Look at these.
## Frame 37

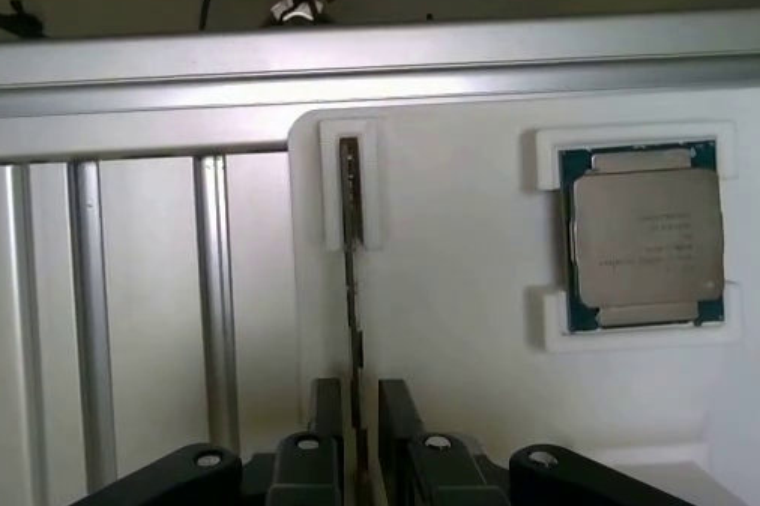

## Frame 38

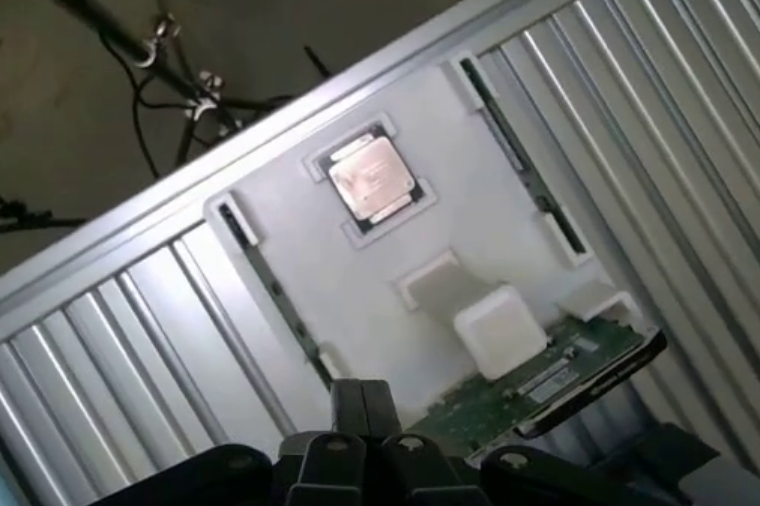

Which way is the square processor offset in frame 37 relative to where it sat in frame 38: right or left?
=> right
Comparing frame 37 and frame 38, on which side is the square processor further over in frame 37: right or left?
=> right
